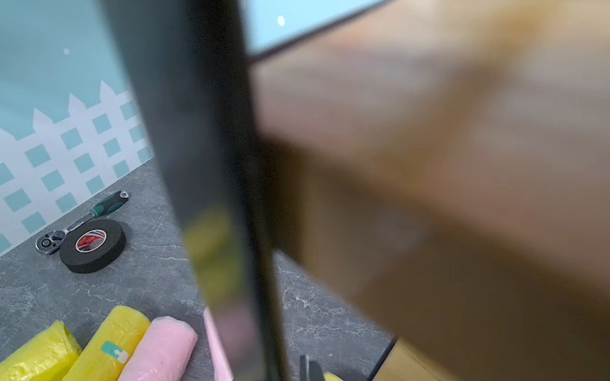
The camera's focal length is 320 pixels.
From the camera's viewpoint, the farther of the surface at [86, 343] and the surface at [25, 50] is the surface at [25, 50].
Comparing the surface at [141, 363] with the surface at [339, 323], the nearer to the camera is the surface at [141, 363].
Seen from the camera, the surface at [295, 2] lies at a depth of 507 millimetres.
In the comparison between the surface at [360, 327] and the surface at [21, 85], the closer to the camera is the surface at [360, 327].
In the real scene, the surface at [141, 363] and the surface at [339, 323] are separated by 221 millimetres, point to point.
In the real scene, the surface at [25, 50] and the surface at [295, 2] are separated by 419 millimetres, point to point.
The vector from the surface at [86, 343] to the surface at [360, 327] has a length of 330 millimetres.
